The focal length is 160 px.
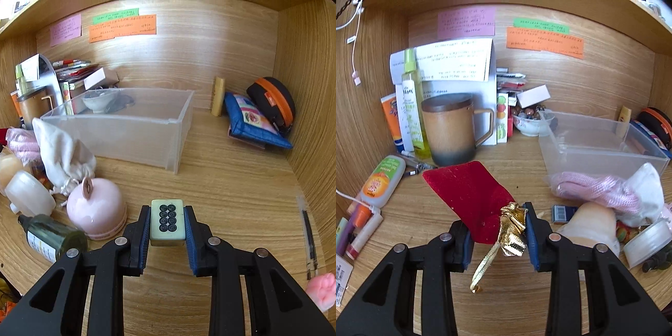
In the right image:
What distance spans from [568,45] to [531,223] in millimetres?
437

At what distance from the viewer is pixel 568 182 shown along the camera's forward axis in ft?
0.561

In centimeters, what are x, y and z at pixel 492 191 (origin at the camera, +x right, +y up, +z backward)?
(-1.0, -2.0, -13.5)

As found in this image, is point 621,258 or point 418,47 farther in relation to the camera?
point 418,47

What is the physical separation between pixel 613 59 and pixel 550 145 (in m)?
0.390

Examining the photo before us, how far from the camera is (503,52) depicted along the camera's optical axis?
319mm

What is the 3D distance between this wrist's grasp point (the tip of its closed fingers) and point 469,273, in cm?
8.0

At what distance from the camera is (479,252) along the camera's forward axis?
6.09 inches

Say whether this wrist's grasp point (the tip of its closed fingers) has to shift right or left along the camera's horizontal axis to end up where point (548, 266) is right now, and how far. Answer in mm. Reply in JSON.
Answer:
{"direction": "right", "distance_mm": 25}

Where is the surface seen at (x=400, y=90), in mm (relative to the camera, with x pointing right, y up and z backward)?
(-206, 156, -240)

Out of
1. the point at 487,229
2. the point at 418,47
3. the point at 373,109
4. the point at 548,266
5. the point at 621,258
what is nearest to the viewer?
the point at 548,266

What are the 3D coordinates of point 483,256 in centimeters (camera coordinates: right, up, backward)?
(-2.2, -9.5, -15.1)

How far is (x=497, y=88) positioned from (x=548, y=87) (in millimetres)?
179

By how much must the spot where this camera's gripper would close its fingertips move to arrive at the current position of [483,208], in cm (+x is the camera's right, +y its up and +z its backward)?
(-1.2, 0.5, 1.9)

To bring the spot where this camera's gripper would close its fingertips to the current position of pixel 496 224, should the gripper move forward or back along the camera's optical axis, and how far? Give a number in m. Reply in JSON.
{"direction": "back", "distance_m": 0.032}

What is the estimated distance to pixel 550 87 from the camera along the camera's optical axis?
1.235 ft

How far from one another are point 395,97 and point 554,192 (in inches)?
13.61

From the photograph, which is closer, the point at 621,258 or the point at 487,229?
the point at 487,229

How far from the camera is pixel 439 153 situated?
9.85 inches

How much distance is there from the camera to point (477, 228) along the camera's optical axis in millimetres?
95

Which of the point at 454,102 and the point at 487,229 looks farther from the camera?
the point at 454,102

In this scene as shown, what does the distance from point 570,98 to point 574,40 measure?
6.92 inches

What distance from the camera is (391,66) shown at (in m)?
0.204

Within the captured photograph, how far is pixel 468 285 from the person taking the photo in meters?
0.123

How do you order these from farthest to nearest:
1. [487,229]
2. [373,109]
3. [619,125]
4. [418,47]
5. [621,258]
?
[619,125] > [373,109] > [418,47] > [621,258] > [487,229]

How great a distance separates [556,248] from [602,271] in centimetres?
2.8

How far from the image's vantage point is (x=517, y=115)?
1.115 feet
